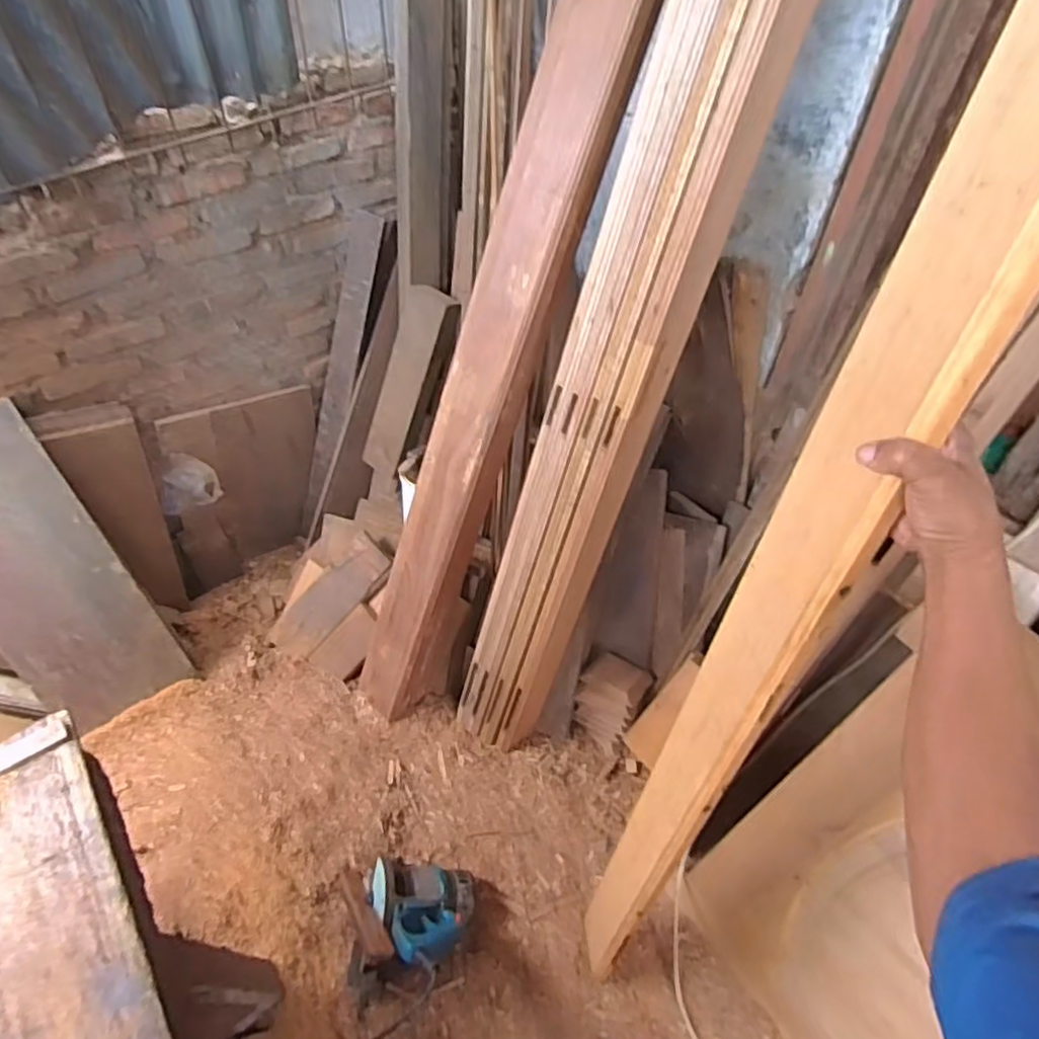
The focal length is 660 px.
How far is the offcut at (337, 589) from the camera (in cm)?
170.9
